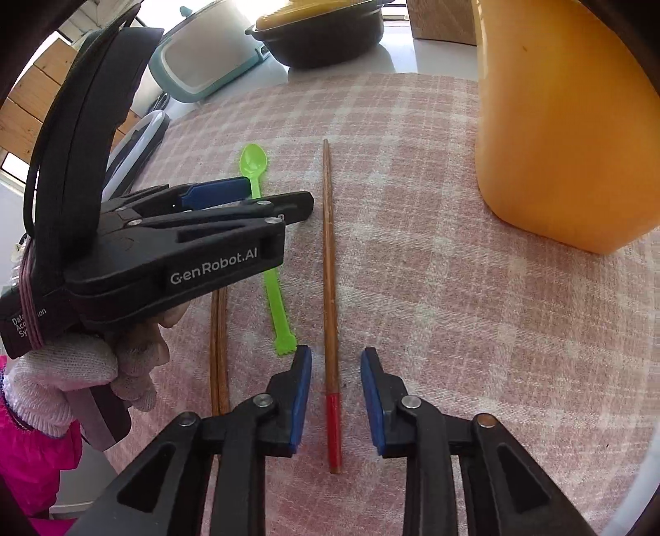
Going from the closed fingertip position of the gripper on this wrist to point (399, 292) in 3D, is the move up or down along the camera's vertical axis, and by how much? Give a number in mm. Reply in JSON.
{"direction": "up", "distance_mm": 33}

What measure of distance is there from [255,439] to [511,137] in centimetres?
14.0

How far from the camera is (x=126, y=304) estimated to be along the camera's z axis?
0.196 ft

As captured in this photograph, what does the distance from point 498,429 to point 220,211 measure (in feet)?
0.414

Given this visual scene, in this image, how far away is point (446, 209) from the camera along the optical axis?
13.4cm

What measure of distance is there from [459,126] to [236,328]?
217 millimetres

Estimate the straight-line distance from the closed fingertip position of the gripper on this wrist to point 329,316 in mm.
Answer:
22

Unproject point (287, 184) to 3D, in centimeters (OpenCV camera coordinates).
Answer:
(-3.3, -7.5, 17.5)

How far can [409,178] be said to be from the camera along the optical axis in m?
0.147

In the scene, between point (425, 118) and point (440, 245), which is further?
point (425, 118)

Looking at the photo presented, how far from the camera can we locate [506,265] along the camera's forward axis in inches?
4.58

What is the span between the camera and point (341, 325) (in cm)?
13.7

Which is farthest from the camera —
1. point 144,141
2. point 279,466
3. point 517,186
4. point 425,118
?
point 144,141

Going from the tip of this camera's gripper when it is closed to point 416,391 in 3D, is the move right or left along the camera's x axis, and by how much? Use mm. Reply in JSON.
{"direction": "right", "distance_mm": 42}

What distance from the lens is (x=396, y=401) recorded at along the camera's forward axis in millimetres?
78

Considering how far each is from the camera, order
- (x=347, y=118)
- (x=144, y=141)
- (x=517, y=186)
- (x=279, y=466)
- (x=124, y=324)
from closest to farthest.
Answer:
1. (x=124, y=324)
2. (x=517, y=186)
3. (x=279, y=466)
4. (x=347, y=118)
5. (x=144, y=141)

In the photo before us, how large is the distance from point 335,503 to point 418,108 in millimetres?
286

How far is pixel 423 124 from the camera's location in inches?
6.09

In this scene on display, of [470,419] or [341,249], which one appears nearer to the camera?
[470,419]

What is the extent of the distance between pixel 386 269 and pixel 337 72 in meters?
0.240

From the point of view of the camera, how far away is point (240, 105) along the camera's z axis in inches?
9.44

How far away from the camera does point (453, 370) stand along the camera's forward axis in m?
0.113

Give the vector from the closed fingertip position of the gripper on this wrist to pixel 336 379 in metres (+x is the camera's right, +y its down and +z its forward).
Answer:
(0.001, 0.013, 0.000)

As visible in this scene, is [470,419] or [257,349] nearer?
[470,419]

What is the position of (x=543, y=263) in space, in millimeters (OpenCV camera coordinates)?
(122, -13, 108)

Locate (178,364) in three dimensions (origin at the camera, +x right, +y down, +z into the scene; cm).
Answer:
(-12.1, 6.2, 16.8)

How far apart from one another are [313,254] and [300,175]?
67mm
